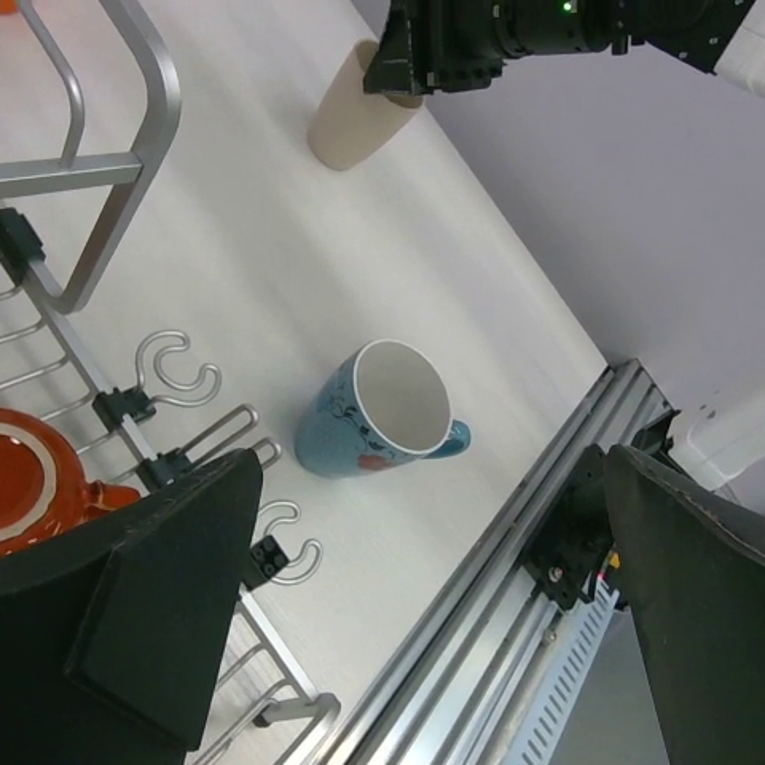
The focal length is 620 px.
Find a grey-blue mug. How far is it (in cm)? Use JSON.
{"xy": [405, 413], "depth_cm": 44.5}
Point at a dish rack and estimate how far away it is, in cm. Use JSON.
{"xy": [0, 314], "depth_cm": 36.8}
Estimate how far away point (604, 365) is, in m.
0.805
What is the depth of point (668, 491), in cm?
10.9
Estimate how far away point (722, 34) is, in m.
0.348
